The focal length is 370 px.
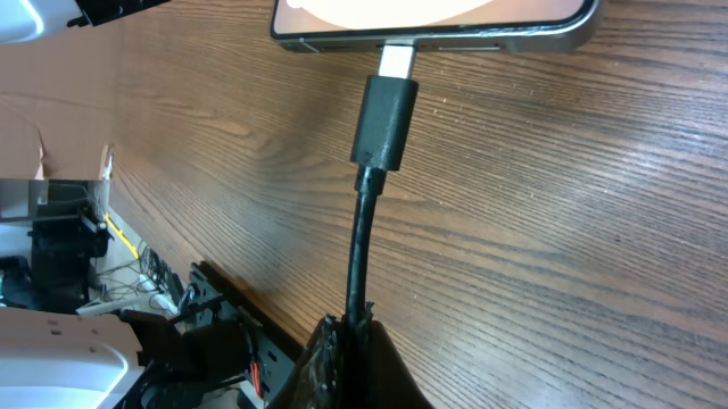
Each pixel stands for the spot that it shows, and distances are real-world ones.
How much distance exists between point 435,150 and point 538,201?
0.288ft

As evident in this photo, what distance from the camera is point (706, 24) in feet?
0.643

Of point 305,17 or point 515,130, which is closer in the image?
point 305,17

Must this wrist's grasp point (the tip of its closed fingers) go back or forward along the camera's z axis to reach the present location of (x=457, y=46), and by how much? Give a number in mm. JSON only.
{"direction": "back", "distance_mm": 21}

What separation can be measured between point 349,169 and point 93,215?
4014 mm

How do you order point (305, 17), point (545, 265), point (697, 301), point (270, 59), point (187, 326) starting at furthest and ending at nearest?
point (187, 326) → point (270, 59) → point (545, 265) → point (697, 301) → point (305, 17)

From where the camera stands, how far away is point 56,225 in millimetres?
3265

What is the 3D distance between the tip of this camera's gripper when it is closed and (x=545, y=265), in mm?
199

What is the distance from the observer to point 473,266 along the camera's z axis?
0.921 ft

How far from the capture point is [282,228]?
422 millimetres

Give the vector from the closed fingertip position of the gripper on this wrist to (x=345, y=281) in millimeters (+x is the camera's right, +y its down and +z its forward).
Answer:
(-15, 42, 268)

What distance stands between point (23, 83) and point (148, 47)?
22.1cm

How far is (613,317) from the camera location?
0.739ft

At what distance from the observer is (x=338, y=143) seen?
0.364m

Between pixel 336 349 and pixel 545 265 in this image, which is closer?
pixel 336 349

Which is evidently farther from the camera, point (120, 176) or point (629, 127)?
point (120, 176)

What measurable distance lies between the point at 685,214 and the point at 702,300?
48mm

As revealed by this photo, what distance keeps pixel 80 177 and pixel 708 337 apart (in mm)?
939

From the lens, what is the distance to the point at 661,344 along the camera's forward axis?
211 millimetres

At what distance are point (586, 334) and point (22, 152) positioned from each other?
0.886m

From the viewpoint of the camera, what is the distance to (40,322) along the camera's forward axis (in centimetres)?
25.5

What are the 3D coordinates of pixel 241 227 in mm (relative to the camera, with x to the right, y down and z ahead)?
(-153, 32, 476)

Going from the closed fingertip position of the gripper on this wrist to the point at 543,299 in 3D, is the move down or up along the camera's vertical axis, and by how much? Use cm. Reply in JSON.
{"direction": "down", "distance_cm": 3.1}

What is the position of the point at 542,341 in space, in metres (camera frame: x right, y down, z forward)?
(0.124, 0.095, 0.251)

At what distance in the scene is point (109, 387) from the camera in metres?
0.283

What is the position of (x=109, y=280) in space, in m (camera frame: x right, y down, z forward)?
(-2.214, 0.681, 3.227)

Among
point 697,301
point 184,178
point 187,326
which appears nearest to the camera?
point 697,301
